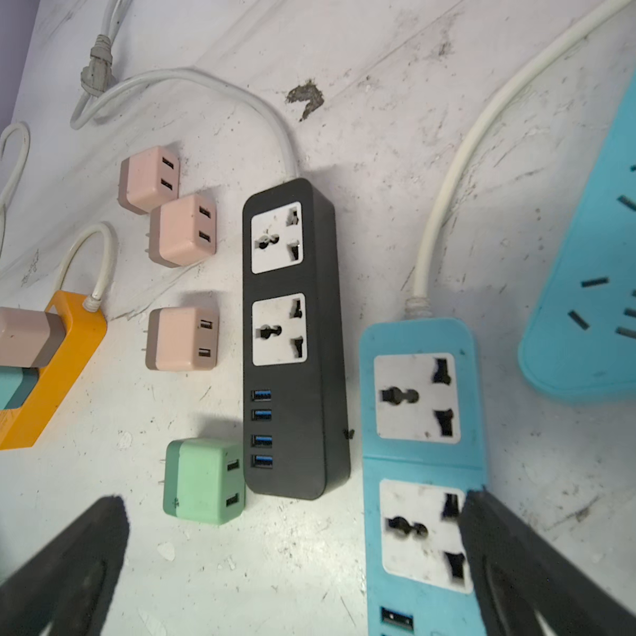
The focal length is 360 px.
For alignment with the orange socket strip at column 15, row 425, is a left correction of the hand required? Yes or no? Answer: Yes.
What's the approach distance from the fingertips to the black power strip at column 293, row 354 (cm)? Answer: Ignoring sideways offset, the black power strip at column 293, row 354 is ahead of the fingertips along the approach axis by 9.5 cm.
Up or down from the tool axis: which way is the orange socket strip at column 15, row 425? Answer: In the end effector's frame, the vertical direction toward the orange socket strip at column 15, row 425 is down.
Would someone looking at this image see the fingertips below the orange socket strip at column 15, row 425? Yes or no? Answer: Yes.
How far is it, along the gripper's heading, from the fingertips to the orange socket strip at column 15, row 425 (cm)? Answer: Measured along the approach axis, the fingertips are short of the orange socket strip at column 15, row 425 by 18.9 cm.
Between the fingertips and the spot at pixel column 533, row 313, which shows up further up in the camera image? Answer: The spot at pixel column 533, row 313 is further up in the camera image.
